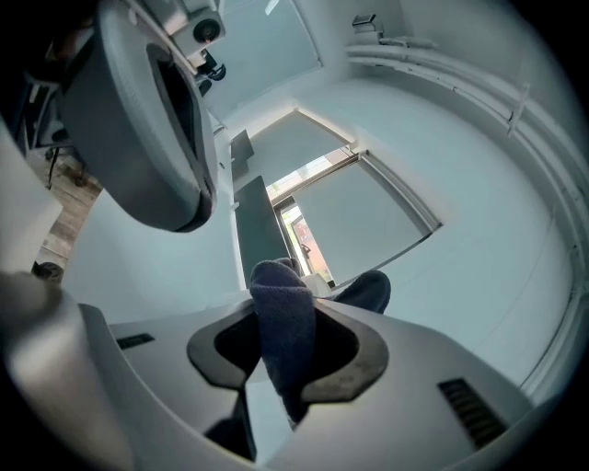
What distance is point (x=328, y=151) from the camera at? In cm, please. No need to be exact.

Approx. 100 cm.

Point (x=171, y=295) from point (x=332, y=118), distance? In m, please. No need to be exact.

Approx. 1.62 m.

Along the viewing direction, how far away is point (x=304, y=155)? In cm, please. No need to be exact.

Approx. 109 cm.

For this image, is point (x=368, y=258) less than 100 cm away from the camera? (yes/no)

Yes.

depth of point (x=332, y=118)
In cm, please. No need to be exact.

Approx. 106 cm.

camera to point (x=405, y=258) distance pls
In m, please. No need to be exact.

Approx. 0.45 m.

